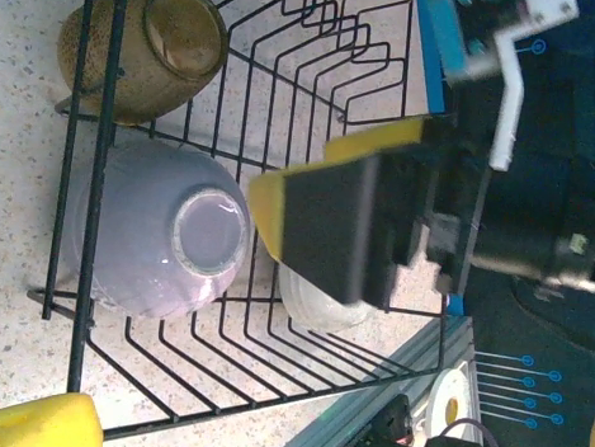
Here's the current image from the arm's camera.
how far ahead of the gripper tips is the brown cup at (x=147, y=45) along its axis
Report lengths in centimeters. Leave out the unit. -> 19
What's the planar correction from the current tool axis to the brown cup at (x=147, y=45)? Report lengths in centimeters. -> left by 10, up by 5
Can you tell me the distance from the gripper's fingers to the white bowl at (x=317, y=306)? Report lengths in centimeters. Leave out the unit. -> 31
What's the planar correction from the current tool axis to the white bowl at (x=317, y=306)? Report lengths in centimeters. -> left by 2, down by 16
